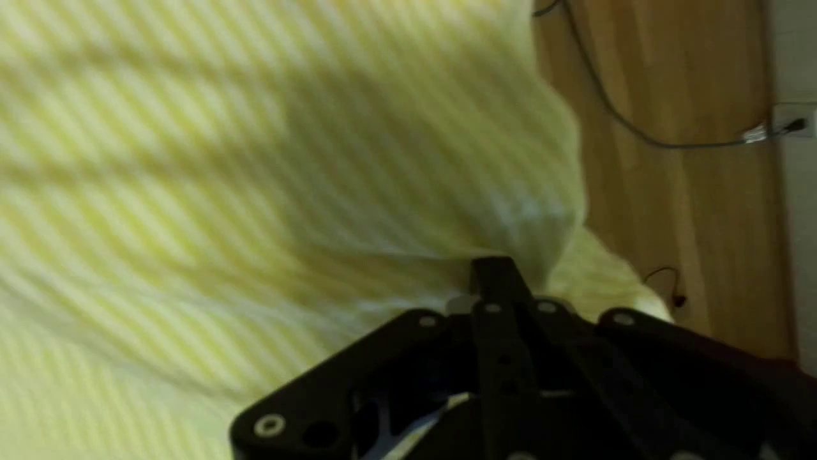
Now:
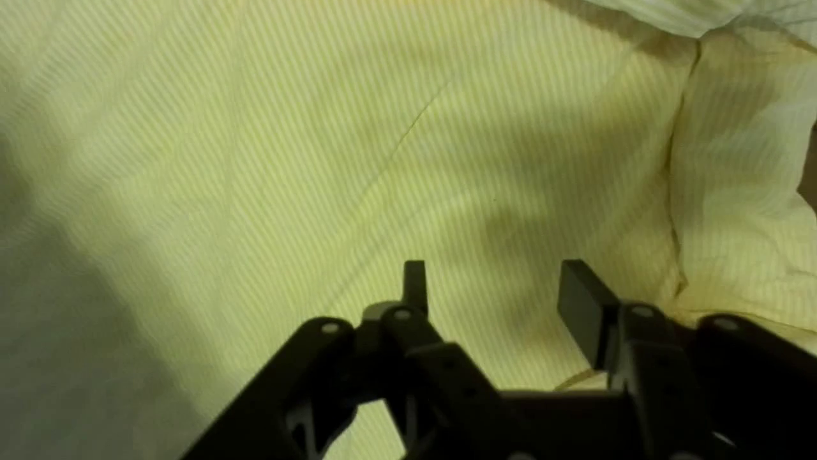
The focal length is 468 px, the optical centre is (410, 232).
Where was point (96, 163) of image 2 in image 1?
out of view
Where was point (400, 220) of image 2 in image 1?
out of view
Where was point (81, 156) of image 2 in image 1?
out of view
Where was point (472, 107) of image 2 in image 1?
out of view
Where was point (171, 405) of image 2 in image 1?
out of view
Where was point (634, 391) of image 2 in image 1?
on the gripper
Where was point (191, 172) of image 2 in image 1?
out of view
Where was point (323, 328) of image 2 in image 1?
on the gripper
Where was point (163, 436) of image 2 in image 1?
out of view
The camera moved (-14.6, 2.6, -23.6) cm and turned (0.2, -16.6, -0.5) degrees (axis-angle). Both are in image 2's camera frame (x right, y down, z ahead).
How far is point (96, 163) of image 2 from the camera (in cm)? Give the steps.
Match in image 1: out of view, so can't triangulate
Estimated depth ≈ 50.9 cm
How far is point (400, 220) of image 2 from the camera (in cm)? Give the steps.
Match in image 1: out of view, so can't triangulate
Estimated depth ≈ 50.3 cm
